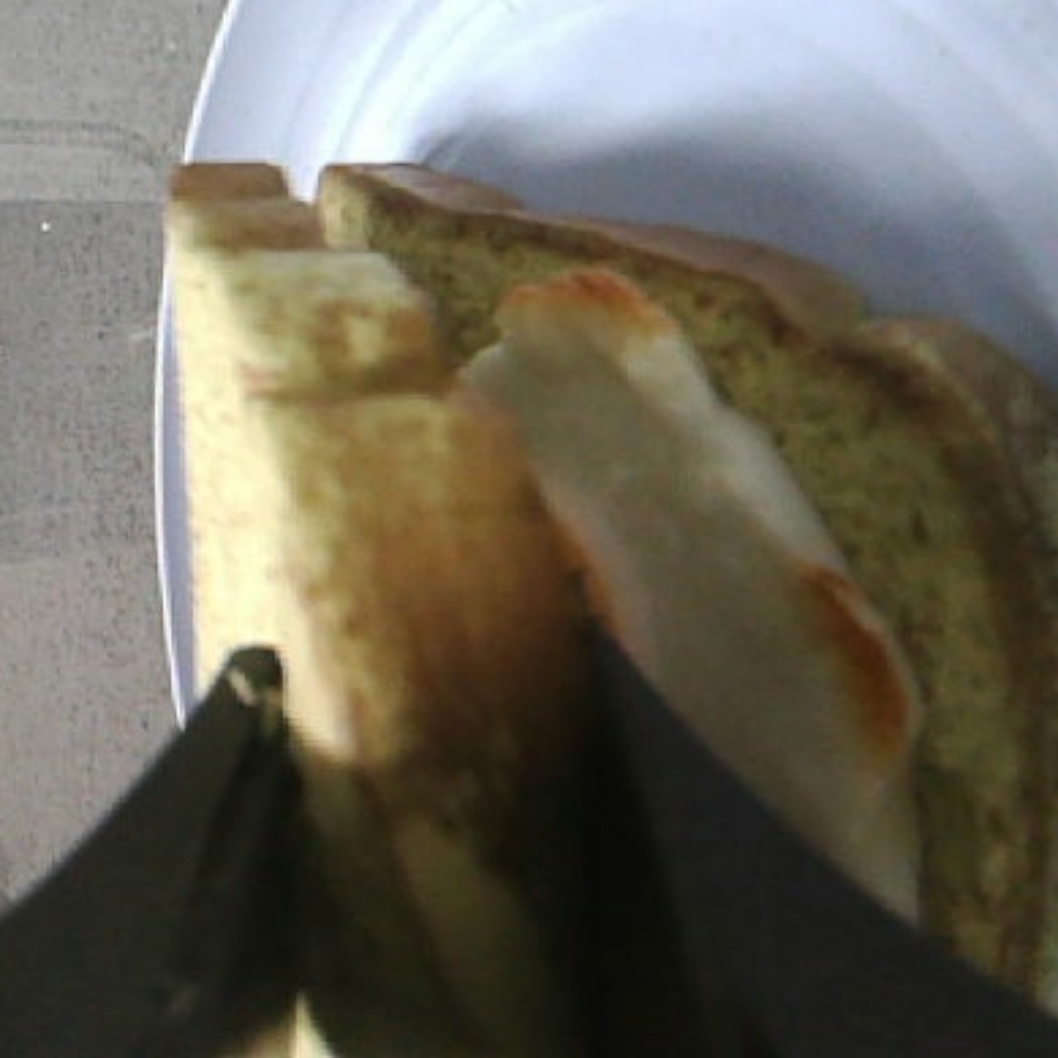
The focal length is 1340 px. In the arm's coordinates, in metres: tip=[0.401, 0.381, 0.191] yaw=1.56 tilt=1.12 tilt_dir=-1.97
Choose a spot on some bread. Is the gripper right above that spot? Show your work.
Bread: pixel (961, 499)
Going straight down, the gripper lands at: (725, 692)
Offset right in the picture ≈ 0.020 m
Offset up in the picture ≈ 0.019 m
Picture right, in the arm's axes = (cos(yaw), sin(yaw)) = (cos(1.56), sin(1.56)) = (0.011, 1.000)
Picture up, in the arm's axes = (-sin(yaw), cos(yaw)) = (-1.000, 0.011)
Move = offset right · picture right + offset up · picture up = 0.020 · (0.011, 1.000) + 0.019 · (-1.000, 0.011) = (-0.019, 0.020) m
Target = tip + move = (0.401, 0.381) + (-0.019, 0.020) = (0.382, 0.401) m
Distance to move = √((-0.019)² + 0.020²) = 0.028 m
Lined up (within 0.02 m)? 0.028 ≥ 0.02, so no
